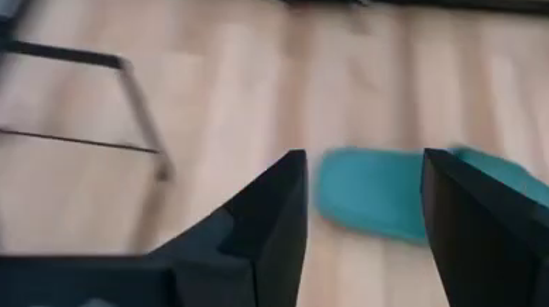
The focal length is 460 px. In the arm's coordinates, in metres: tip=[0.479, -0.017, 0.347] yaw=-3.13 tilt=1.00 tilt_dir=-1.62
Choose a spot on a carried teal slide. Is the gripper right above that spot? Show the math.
Carried teal slide: pixel (369, 178)
Going straight down, the gripper lands: below the picture
Offset right in the picture ≈ 0.057 m
Offset up in the picture ≈ 0.149 m
Picture right, in the arm's axes = (cos(yaw), sin(yaw)) = (cos(-3.13), sin(-3.13)) = (-1.000, -0.012)
Picture up, in the arm's axes = (-sin(yaw), cos(yaw)) = (0.012, -1.000)
Move = offset right · picture right + offset up · picture up = 0.057 · (-1.000, -0.012) + 0.149 · (0.012, -1.000) = (-0.055, -0.150) m
Target = tip + move = (0.479, -0.017) + (-0.055, -0.150) = (0.424, -0.167) m
Length of the move = √((-0.055)² + (-0.150)²) = 0.160 m
Lined up (within 0.02 m)? 0.160 ≥ 0.02, so no
